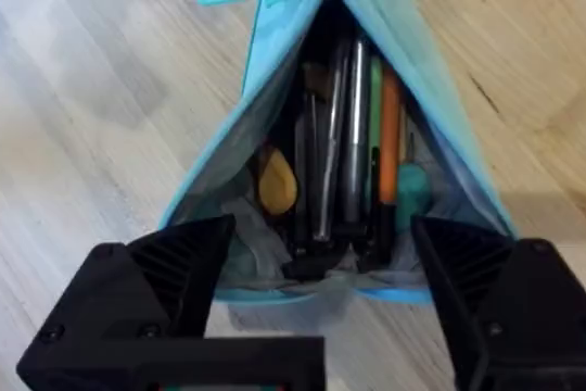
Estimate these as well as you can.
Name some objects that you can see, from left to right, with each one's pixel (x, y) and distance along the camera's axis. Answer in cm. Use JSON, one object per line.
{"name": "yellow oval object", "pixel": [277, 184], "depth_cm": 22.0}
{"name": "silver metal pen", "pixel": [339, 77], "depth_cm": 21.5}
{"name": "silver metal pen", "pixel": [355, 151], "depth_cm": 21.5}
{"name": "green pen", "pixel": [376, 64], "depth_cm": 21.4}
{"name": "orange pen", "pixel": [391, 89], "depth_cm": 21.6}
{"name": "teal plastic object", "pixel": [413, 188], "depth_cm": 22.0}

